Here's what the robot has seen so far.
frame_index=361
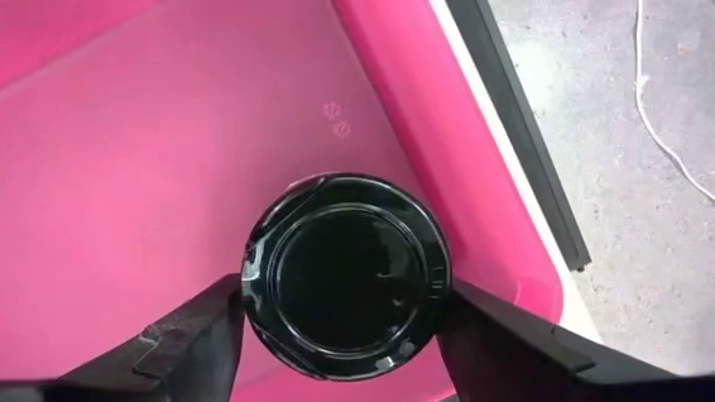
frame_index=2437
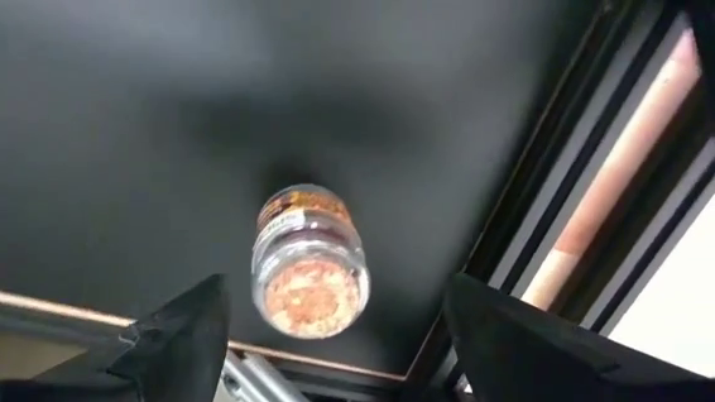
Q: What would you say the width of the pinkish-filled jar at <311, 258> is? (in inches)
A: about 1.6 inches
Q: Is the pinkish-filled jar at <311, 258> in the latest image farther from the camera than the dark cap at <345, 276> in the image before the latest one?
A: yes
